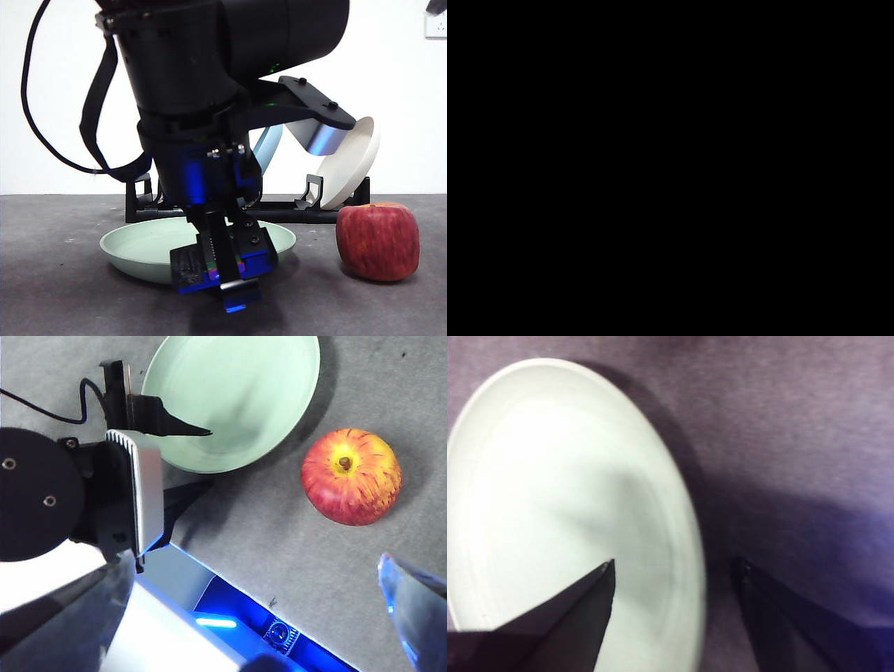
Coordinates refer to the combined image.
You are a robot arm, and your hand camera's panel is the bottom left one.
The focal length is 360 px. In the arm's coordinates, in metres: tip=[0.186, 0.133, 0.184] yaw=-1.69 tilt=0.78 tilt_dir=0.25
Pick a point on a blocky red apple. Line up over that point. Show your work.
Blocky red apple: pixel (350, 475)
Going straight down, the gripper lands at: (332, 596)
Offset right in the picture ≈ 0.027 m
Offset up in the picture ≈ 0.076 m
Picture right, in the arm's axes = (cos(yaw), sin(yaw)) = (cos(-1.69), sin(-1.69)) = (-0.119, -0.993)
Picture up, in the arm's axes = (-sin(yaw), cos(yaw)) = (0.993, -0.119)
Move = offset right × picture right + offset up × picture up = 0.027 × (-0.119, -0.993) + 0.076 × (0.993, -0.119) = (0.072, -0.036) m
Goal = tip + move = (0.186, 0.133) + (0.072, -0.036) = (0.258, 0.097) m
Distance to move = √(0.072² + (-0.036)²) = 0.080 m
Lined up already (within 0.02 m)? 0.080 ≥ 0.02, so no
